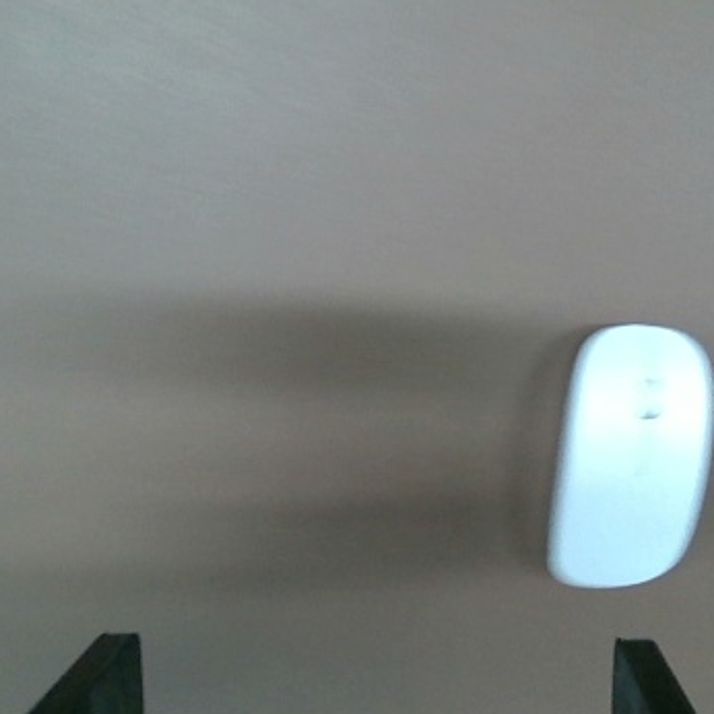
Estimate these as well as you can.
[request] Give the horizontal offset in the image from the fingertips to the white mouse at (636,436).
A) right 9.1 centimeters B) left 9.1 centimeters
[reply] A)
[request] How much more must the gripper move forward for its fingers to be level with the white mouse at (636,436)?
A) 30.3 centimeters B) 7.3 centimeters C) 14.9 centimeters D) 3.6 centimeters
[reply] C)
